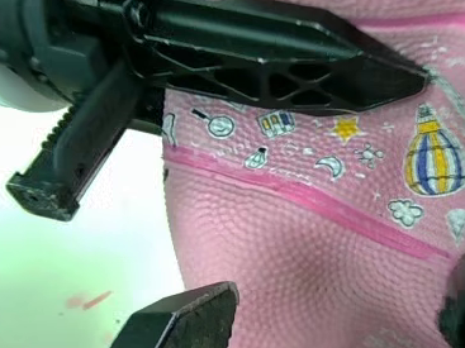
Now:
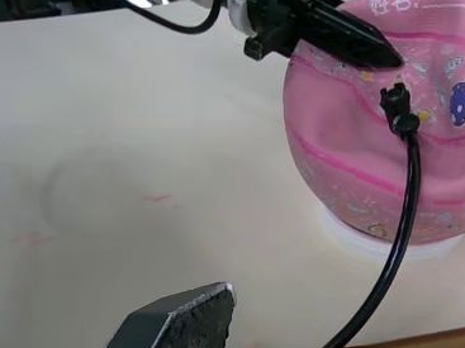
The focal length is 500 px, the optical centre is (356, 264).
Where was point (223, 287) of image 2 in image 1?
on the gripper
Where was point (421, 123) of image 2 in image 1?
out of view
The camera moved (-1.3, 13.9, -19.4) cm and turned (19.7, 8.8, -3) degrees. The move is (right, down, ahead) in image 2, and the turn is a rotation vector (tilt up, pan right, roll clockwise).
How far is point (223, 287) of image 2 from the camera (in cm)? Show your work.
In image 1: it moves with the camera, so can't triangulate
Estimated depth ~ 9.7 cm
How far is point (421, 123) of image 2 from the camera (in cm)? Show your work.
In image 1: out of view, so can't triangulate
Estimated depth ~ 31.6 cm
